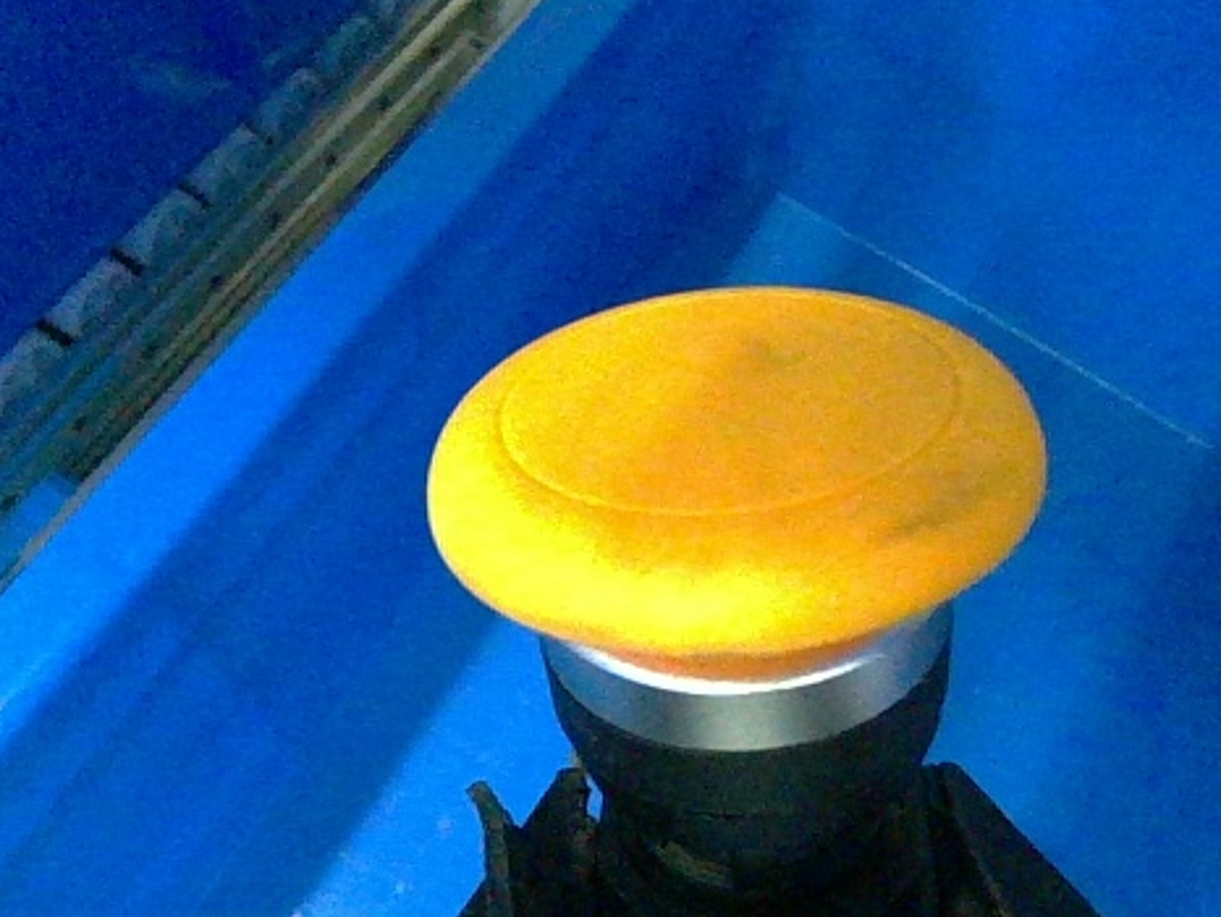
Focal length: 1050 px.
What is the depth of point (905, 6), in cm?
33.0
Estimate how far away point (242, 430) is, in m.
0.178
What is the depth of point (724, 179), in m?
0.396
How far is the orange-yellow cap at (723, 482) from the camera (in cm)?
6.8
